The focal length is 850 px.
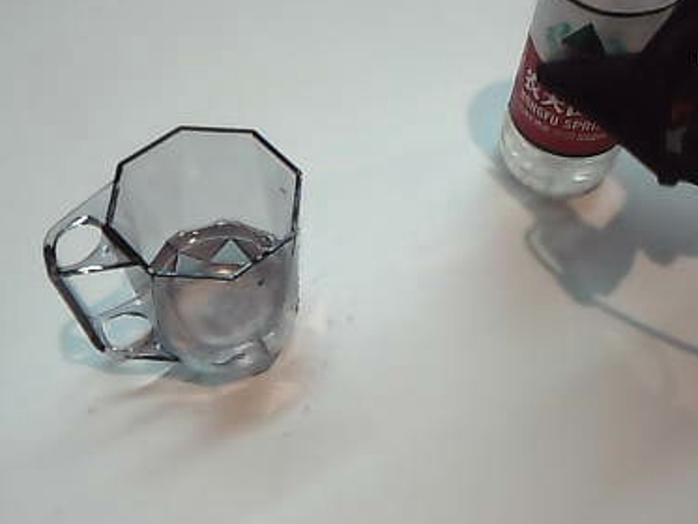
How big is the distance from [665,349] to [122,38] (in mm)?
371

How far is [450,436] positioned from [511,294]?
0.087 metres

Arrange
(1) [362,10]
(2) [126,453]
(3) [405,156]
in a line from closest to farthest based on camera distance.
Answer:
(2) [126,453] < (3) [405,156] < (1) [362,10]

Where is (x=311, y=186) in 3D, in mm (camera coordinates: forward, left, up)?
(478, 21, 43)

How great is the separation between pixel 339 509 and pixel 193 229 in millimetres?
148

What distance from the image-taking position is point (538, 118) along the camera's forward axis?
438mm

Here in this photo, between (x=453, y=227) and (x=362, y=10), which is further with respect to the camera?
(x=362, y=10)

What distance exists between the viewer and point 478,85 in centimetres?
52.6

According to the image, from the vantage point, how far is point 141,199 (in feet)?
1.205

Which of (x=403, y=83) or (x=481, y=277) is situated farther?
(x=403, y=83)

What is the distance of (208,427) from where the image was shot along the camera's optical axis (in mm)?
396

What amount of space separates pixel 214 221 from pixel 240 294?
0.253 ft

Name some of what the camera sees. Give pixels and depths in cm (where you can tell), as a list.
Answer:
- mug (206, 262)
- bottle (558, 128): 43.4 cm

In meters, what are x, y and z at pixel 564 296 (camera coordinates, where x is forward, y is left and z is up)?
(0.443, -0.111, -0.018)

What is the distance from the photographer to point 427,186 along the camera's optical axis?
48.1 cm

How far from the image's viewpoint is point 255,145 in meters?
0.362

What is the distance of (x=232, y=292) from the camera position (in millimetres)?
336

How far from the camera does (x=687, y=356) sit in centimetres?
42.5
